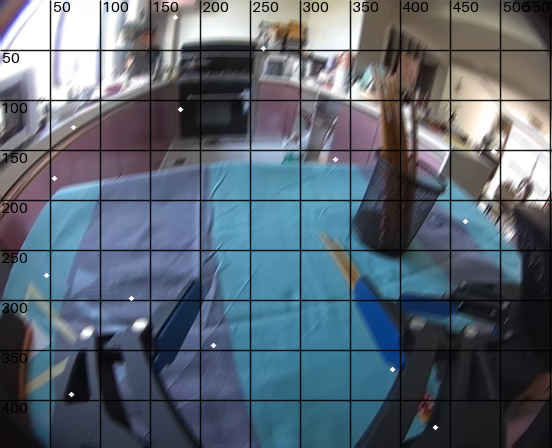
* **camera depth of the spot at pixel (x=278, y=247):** 8.0 inches
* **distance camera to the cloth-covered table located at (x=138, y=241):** 7.0 inches
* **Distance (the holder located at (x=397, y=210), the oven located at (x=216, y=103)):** 85.7 inches
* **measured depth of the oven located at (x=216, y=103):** 72.7 inches
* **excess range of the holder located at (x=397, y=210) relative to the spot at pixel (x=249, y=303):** 1.0 inches
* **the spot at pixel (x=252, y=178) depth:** 11.0 inches
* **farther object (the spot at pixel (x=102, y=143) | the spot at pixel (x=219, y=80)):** the spot at pixel (x=219, y=80)
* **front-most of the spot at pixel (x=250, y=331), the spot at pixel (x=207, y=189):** the spot at pixel (x=250, y=331)
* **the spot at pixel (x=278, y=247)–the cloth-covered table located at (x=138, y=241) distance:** 5.6 inches
